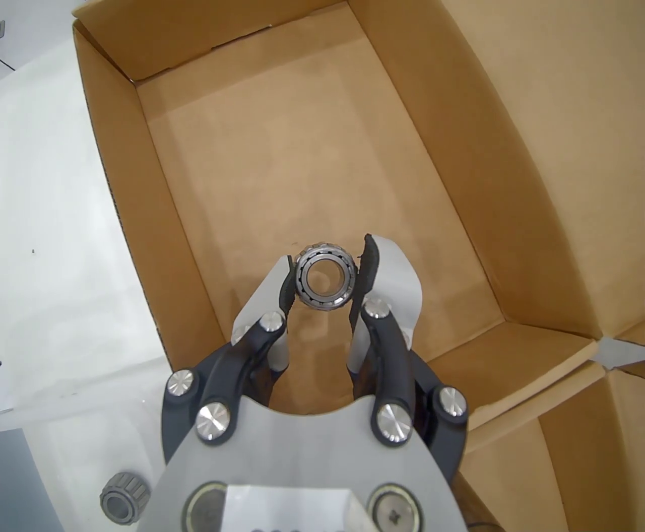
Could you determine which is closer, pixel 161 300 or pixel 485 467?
pixel 161 300

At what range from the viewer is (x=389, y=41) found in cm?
17.0

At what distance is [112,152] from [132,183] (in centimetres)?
2.0

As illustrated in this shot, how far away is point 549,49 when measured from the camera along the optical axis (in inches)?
4.45

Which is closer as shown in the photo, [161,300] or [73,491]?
[161,300]

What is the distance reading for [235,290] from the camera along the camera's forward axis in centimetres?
18.2

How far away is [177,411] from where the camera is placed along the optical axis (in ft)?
0.21

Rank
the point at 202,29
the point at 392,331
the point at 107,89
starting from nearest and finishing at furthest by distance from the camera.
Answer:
the point at 392,331
the point at 107,89
the point at 202,29

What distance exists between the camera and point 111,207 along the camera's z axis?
0.632 ft

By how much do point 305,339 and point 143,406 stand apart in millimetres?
138

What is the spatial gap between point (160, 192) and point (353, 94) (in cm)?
16.7

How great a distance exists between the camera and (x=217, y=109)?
0.19m

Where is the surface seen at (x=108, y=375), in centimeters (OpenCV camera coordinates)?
(-16.5, 9.5, 18.2)

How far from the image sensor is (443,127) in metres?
0.16

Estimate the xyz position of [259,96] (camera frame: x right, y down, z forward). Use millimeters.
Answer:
(-45, -128, 191)

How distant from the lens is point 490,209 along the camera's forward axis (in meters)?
0.15

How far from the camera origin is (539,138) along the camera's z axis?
4.54 inches

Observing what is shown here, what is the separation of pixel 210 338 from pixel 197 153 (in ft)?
0.47

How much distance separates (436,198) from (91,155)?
289 millimetres

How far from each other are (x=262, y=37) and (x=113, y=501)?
1.280 ft

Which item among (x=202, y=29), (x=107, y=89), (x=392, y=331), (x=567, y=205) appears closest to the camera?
(x=392, y=331)

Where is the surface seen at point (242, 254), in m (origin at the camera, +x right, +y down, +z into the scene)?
(-0.056, -0.001, 0.183)

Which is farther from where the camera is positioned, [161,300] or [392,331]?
[161,300]
